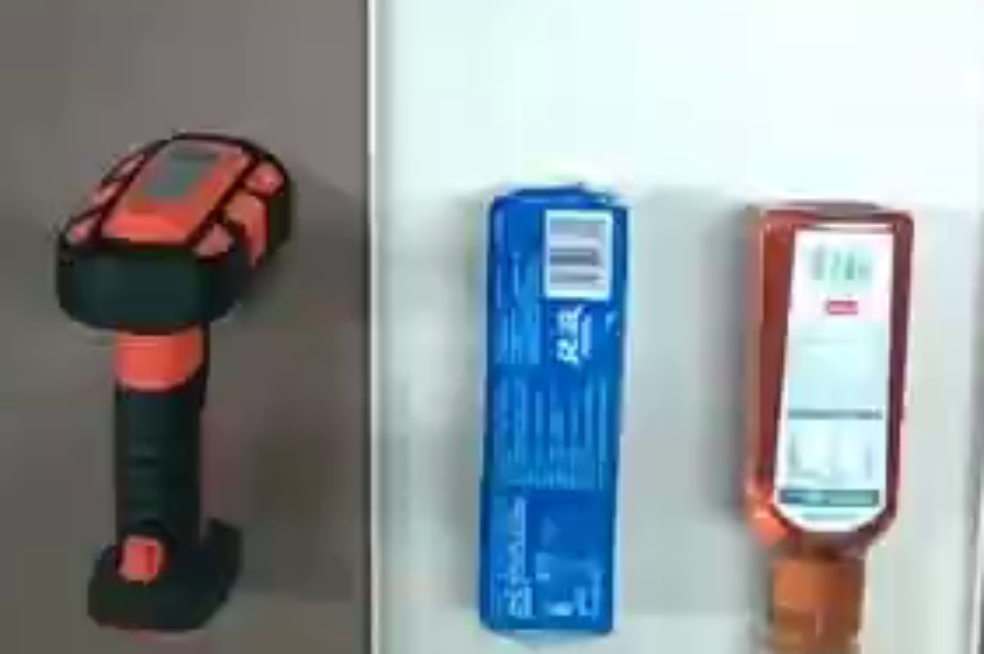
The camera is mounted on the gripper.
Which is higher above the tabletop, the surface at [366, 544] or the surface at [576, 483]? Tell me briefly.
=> The surface at [576, 483] is higher.
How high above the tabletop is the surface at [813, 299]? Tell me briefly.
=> Its height is 6 centimetres.
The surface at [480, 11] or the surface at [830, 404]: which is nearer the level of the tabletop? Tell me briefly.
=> It's the surface at [480, 11].
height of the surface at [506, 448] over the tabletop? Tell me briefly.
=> Its height is 6 centimetres.
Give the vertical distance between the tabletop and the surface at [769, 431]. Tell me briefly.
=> It's 5 centimetres up.
